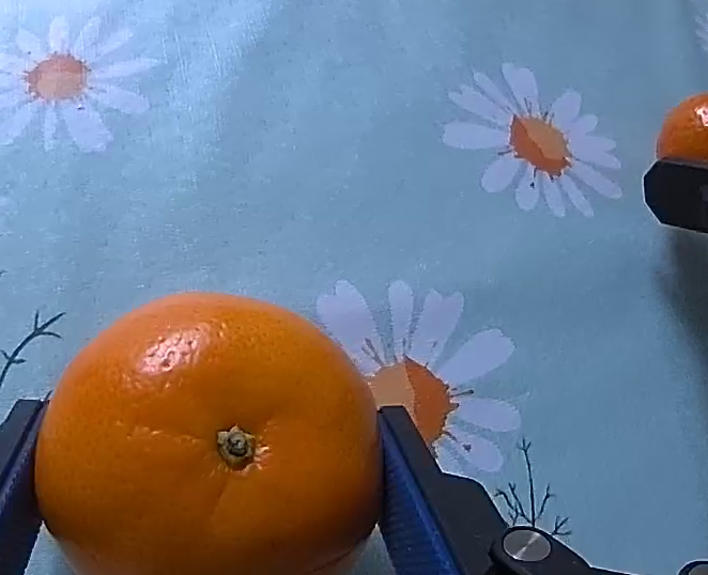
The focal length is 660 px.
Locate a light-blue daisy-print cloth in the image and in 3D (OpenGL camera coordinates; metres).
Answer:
(217,128), at (-0.036, 0.043, -0.173)

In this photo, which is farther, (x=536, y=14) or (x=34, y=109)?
(x=536, y=14)

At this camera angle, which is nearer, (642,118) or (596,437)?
(596,437)

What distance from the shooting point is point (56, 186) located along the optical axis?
15.3 cm

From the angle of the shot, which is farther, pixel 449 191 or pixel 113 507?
pixel 449 191

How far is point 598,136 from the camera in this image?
0.208 m

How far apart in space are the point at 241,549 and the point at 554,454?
9.6 cm

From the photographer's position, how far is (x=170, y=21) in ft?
0.616

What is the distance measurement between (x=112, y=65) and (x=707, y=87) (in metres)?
0.232

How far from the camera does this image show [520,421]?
15.6 cm

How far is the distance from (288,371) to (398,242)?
0.080 meters

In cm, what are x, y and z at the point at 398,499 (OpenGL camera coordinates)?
(0.8, -3.3, -9.9)

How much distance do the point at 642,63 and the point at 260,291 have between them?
7.18 inches

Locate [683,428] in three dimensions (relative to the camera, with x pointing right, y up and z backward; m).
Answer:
(0.095, -0.040, -0.167)

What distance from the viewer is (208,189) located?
164 millimetres

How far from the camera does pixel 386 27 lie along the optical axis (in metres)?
0.207

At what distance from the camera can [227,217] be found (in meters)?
0.161

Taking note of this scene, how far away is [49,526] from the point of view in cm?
9.0
